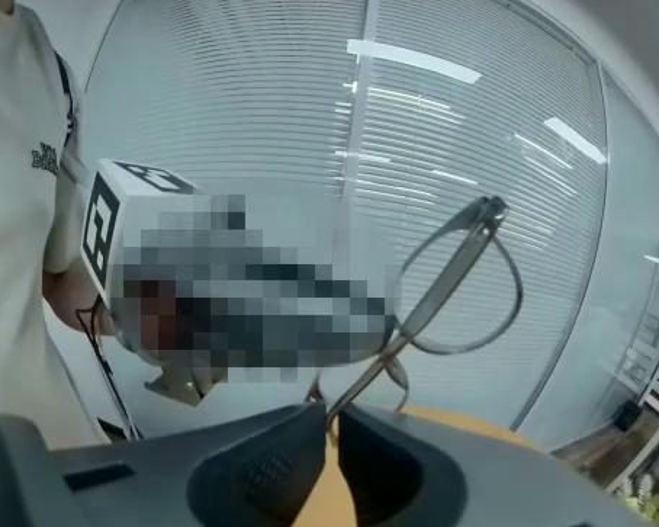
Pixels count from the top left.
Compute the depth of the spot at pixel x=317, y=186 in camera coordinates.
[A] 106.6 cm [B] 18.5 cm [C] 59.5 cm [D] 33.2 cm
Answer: [C]
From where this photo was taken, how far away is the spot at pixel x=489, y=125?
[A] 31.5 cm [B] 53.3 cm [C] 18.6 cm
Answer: [B]
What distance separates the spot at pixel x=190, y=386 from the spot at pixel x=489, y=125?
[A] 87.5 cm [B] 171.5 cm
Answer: [A]
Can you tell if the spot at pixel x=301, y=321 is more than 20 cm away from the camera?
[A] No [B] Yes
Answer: [A]
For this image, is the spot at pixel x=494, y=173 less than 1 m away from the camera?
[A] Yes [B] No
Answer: [A]
